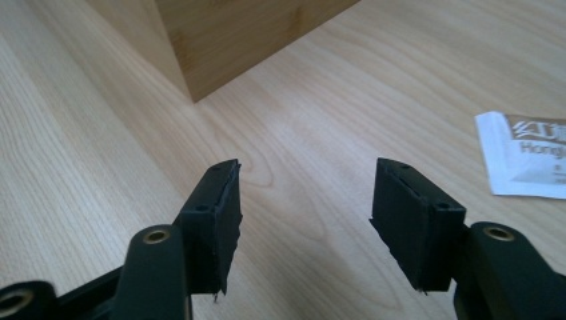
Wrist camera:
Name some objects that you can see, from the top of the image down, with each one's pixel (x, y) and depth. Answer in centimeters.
wooden box: [200, 46], 14.8 cm
white packet: [523, 156], 14.5 cm

